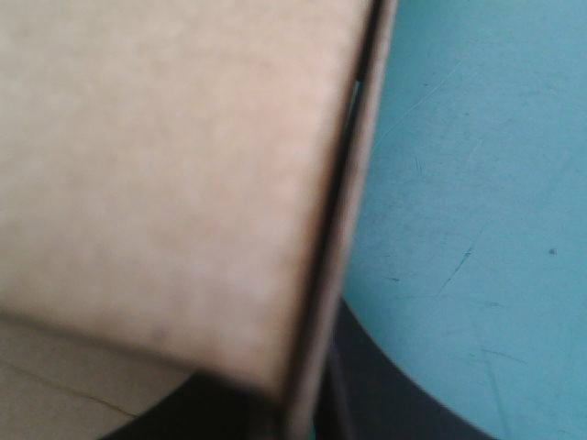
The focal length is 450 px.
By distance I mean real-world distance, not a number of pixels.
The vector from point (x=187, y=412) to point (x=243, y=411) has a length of 0.8 cm.
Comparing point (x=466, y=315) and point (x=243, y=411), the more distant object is point (x=466, y=315).
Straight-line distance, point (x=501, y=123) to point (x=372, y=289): 11.4 cm.
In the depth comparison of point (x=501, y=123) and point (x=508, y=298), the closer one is point (x=508, y=298).
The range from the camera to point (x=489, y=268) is 21.5 cm.
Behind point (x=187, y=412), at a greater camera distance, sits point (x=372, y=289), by 15.7 cm.
